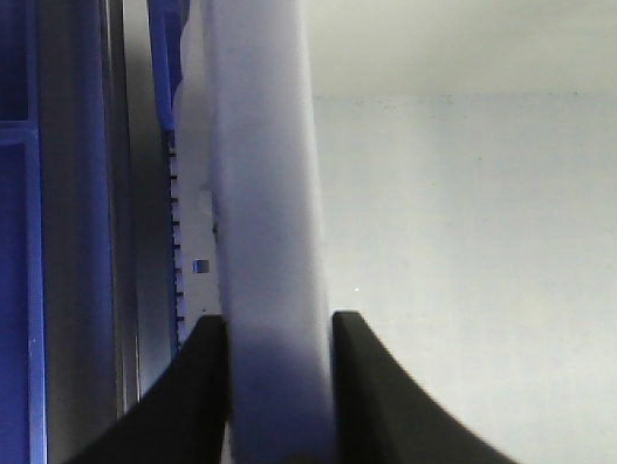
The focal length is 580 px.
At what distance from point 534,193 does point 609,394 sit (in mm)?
122

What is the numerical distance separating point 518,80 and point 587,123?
0.06m

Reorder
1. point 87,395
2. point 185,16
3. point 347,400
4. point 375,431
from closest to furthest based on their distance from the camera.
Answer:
point 375,431
point 347,400
point 185,16
point 87,395

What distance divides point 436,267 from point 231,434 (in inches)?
9.58

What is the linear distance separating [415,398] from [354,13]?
19.1cm

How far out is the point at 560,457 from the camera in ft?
1.11

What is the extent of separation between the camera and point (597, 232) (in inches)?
13.92

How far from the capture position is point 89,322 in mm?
303

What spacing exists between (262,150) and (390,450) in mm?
49

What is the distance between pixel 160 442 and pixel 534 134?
0.33 meters

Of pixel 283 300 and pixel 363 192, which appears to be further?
pixel 363 192

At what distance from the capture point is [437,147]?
332 mm

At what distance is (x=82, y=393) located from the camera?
29.8 cm

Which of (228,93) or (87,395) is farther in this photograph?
(87,395)

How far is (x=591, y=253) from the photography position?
1.153 feet

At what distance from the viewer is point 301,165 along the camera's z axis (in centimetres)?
9.5

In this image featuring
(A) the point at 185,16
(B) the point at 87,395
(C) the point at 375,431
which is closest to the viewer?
(C) the point at 375,431

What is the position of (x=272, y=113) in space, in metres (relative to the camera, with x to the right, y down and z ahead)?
(-0.006, -0.020, 0.096)

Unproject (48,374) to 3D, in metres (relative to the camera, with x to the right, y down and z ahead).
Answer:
(-0.132, 0.072, 0.293)

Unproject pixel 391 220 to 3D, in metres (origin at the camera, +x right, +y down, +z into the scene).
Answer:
(0.046, -0.006, 0.323)

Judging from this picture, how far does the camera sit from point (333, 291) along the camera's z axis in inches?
12.40

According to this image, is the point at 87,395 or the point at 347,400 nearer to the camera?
the point at 347,400

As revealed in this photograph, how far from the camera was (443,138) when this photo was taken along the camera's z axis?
0.33 metres
